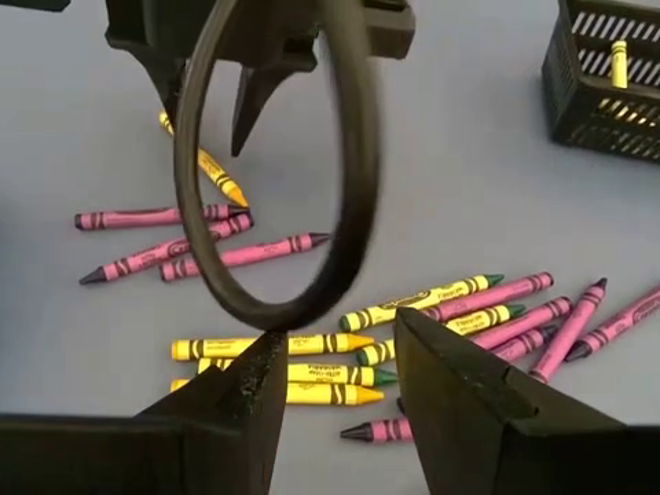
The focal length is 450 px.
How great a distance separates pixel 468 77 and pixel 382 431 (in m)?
0.274

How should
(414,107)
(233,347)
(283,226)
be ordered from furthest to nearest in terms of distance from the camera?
(414,107), (283,226), (233,347)

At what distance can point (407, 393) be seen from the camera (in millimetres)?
95

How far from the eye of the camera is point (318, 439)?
18.6cm

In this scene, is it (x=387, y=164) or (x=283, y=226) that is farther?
(x=387, y=164)

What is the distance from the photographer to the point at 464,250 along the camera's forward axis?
0.252 meters

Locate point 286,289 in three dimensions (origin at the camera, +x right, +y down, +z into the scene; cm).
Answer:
(-2.2, 2.1, 22.3)

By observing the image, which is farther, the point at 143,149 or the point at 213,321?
the point at 143,149

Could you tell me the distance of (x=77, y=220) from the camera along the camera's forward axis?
0.222 meters

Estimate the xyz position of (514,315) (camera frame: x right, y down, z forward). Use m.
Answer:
(0.092, 0.034, 0.231)

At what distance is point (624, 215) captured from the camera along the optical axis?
0.936 feet

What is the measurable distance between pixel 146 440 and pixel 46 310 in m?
0.205

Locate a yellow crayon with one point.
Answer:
(206, 168)

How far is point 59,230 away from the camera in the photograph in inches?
8.83

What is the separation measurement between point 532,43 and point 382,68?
143 millimetres

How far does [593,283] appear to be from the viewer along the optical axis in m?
0.252

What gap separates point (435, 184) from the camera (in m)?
0.279

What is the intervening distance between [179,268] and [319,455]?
0.109m
